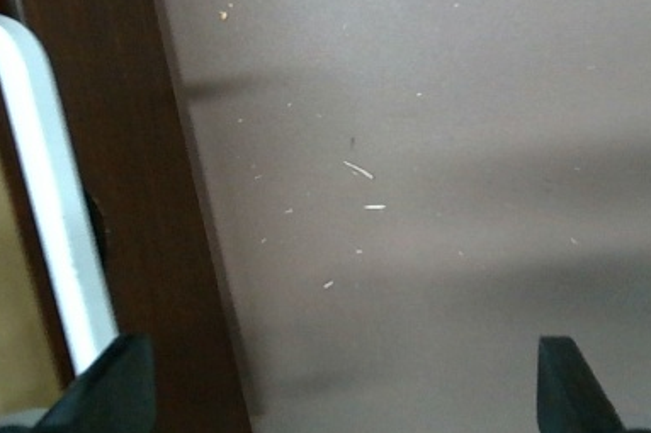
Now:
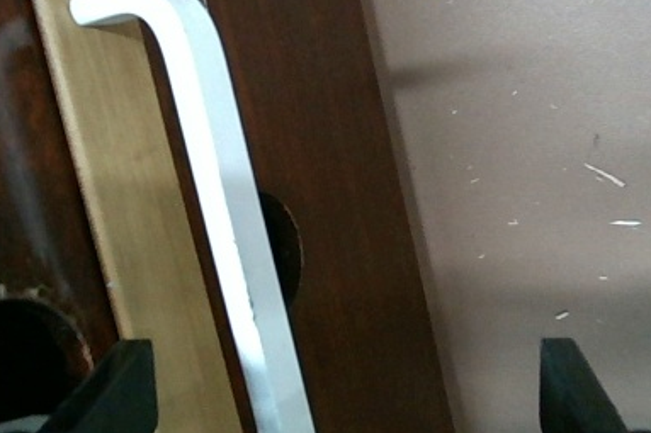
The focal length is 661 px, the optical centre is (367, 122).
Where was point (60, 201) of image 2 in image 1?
out of view
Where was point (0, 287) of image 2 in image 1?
out of view
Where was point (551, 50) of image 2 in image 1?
[318, 71]
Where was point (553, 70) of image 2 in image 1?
[319, 87]
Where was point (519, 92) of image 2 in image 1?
[293, 104]
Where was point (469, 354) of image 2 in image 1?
[255, 324]
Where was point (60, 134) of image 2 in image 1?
out of view
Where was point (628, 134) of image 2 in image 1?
[375, 138]
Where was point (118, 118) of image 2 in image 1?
out of view
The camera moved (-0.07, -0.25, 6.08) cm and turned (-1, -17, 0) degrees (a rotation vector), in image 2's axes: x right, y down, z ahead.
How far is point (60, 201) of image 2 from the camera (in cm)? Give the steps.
In image 1: out of view, so can't triangulate
Estimated depth ≈ 14.7 cm
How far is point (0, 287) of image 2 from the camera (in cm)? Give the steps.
In image 1: out of view, so can't triangulate
Estimated depth ≈ 13.4 cm
